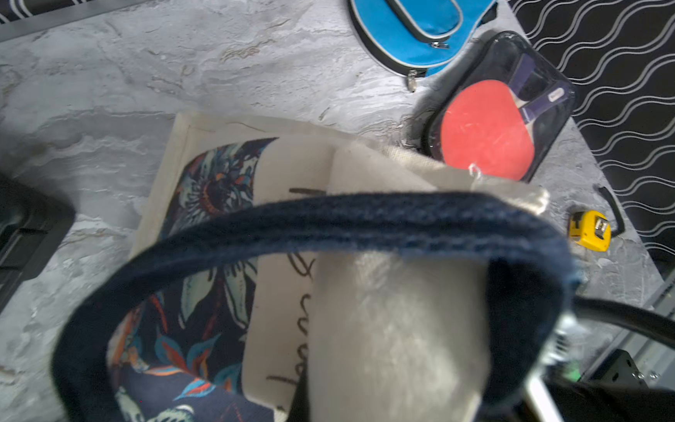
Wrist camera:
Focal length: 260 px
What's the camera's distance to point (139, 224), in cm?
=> 27.8 cm
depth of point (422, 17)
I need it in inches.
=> 14.2 in
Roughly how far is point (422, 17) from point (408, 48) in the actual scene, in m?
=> 0.041 m
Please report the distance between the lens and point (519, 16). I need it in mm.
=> 507 mm
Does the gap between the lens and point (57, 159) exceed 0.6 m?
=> No
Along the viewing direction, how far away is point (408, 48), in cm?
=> 36.5 cm
